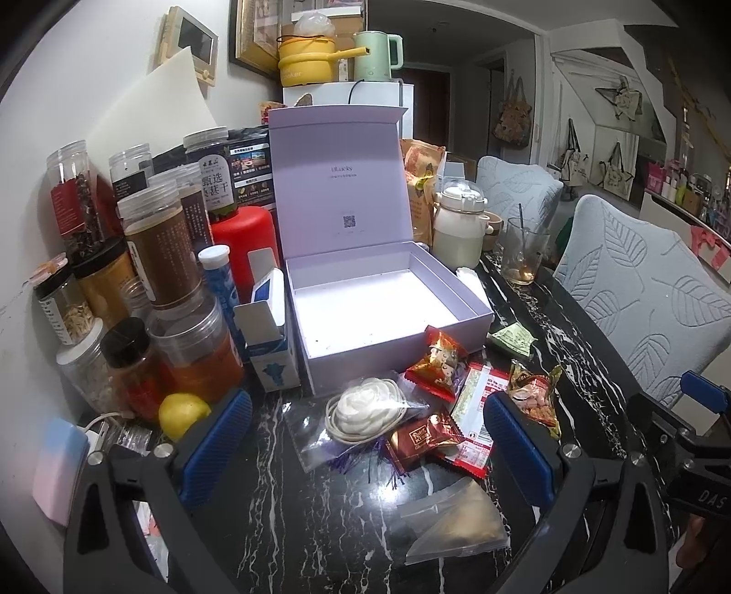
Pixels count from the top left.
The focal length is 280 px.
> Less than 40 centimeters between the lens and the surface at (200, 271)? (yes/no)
yes
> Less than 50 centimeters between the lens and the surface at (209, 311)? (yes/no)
yes
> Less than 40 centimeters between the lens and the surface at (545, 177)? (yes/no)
no
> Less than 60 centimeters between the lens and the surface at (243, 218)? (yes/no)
yes
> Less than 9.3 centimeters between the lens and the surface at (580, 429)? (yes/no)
no
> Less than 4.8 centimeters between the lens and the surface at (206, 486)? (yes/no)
no
